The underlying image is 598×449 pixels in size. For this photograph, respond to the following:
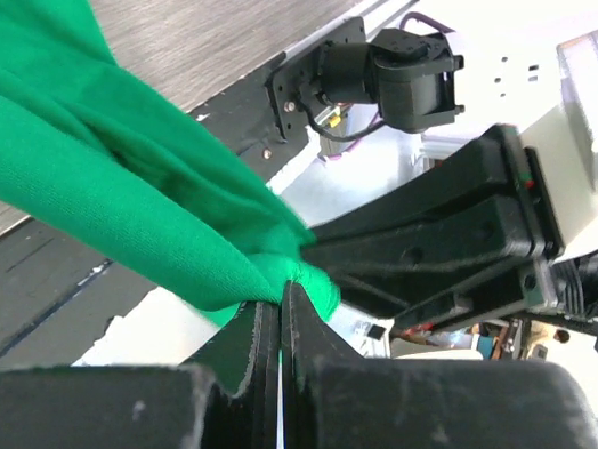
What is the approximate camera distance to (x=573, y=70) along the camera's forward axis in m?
0.143

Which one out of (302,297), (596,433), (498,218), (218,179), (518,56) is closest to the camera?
(596,433)

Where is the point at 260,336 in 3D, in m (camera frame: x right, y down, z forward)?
(-0.008, 0.023, 0.092)

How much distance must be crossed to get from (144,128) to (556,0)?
2.047ft

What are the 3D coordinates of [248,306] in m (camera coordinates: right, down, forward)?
(-0.013, 0.020, 0.111)

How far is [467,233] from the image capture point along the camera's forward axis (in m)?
0.176

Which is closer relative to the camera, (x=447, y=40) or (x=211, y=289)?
(x=211, y=289)

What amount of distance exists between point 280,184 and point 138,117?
0.243m

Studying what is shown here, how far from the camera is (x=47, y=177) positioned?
15.5cm

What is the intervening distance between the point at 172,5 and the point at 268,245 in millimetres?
223

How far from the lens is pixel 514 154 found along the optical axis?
0.599 feet

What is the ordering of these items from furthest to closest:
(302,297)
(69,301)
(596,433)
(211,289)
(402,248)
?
(69,301) → (402,248) → (211,289) → (302,297) → (596,433)

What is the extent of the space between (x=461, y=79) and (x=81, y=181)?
0.351 metres

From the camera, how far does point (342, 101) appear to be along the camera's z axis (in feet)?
1.614

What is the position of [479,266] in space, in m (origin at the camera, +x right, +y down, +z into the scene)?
(0.072, 0.017, 0.180)

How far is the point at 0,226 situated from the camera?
252mm

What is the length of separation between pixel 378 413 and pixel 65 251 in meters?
0.303

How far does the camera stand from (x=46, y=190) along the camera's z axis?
0.154 meters

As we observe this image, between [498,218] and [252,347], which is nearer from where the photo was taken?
[252,347]

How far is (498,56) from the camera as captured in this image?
0.389 m

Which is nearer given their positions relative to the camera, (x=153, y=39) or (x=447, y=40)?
(x=153, y=39)

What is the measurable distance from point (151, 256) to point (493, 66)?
361mm

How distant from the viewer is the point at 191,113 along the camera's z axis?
359 mm
